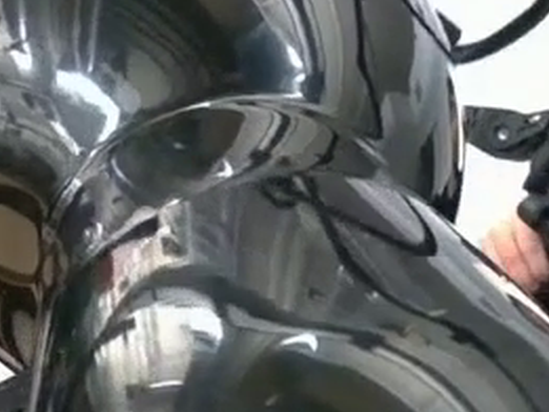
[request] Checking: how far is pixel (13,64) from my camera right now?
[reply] 11.3 cm from the camera.
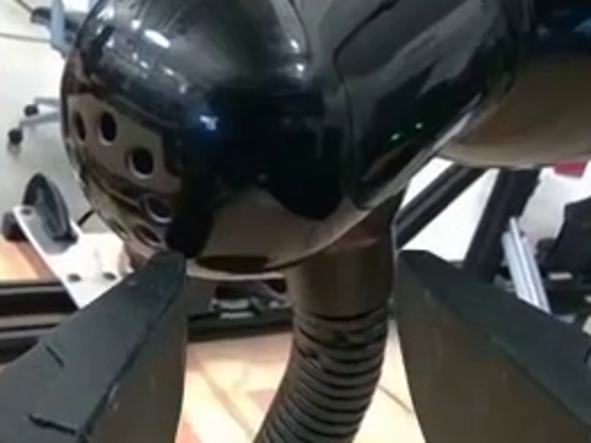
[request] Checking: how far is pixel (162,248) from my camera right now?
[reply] 10.5 cm from the camera.
